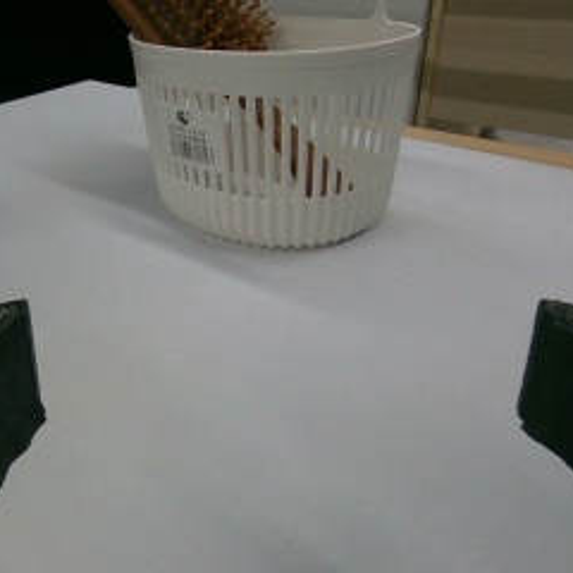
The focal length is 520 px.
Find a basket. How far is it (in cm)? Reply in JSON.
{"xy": [275, 122], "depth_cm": 24.2}
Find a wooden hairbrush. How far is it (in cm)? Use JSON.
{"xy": [204, 25], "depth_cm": 29.4}
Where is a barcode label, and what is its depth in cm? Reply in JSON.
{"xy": [192, 127], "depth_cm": 25.8}
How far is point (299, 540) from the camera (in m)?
0.15
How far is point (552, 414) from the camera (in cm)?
8.7
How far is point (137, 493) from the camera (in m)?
0.16
